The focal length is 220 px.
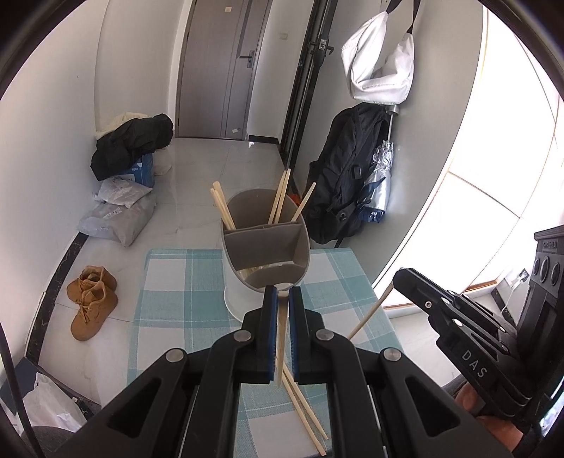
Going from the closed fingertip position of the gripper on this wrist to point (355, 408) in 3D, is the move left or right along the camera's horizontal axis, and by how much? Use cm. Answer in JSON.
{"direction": "right", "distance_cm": 2.1}

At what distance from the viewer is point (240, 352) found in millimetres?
72

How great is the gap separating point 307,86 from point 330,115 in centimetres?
17.8

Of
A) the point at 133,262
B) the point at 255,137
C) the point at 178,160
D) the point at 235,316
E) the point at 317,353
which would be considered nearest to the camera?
the point at 317,353

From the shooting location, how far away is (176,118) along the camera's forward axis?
6.531 feet

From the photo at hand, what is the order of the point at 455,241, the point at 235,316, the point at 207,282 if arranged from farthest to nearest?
1. the point at 455,241
2. the point at 207,282
3. the point at 235,316

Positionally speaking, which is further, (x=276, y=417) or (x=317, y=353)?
(x=276, y=417)

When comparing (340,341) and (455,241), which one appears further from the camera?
(455,241)

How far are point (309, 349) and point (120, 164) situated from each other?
116.6 centimetres

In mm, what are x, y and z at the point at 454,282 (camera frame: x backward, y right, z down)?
(-726, 771, 186)

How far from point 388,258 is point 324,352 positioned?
0.540m

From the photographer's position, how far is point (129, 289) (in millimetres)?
712

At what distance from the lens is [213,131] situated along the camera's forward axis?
220.5 centimetres

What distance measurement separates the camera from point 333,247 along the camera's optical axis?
84.7 cm

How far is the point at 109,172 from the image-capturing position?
794 millimetres

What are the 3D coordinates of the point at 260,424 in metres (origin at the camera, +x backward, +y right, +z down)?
(-0.200, -0.027, 0.233)

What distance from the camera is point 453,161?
0.342 m

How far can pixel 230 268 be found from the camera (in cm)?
24.2

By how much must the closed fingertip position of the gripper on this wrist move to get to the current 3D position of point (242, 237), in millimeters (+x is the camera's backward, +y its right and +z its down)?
(-133, -47, -38)

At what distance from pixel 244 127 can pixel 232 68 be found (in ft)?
2.382

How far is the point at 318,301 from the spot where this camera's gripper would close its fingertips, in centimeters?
26.2

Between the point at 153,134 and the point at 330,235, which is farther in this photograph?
the point at 153,134

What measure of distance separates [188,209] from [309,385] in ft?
3.779

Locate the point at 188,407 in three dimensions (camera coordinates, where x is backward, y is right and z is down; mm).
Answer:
(-54, -32, 58)

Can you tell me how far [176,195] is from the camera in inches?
49.38

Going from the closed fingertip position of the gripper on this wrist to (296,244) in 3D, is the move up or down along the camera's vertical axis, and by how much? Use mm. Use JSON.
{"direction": "up", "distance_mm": 29}

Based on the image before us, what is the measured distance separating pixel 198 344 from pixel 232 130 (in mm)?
2465
